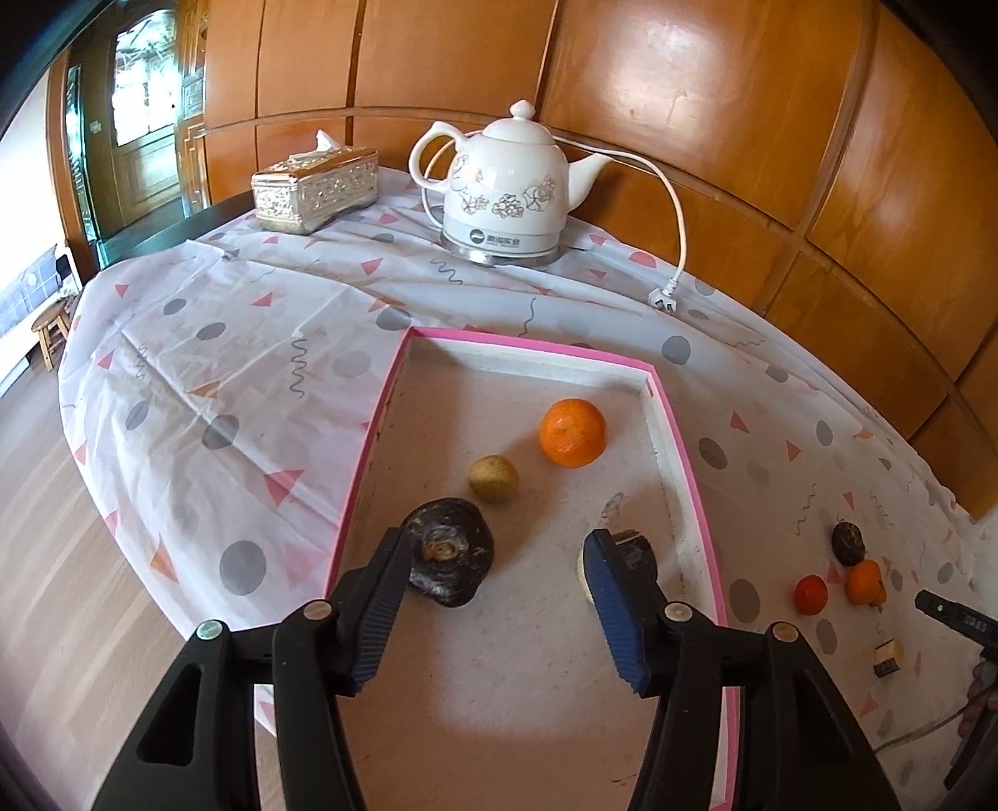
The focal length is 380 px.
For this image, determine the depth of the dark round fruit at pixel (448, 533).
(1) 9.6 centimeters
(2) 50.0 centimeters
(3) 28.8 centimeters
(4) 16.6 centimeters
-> 4
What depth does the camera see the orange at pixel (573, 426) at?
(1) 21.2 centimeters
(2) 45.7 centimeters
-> 1
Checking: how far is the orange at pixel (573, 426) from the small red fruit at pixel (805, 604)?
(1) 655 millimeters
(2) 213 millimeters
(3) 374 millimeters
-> 2
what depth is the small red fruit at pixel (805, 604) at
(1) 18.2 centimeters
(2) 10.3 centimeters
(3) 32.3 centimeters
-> 1
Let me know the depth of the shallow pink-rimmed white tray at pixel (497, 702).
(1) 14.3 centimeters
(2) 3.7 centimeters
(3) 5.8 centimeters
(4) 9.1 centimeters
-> 1
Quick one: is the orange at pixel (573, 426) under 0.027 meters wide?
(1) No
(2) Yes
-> 1
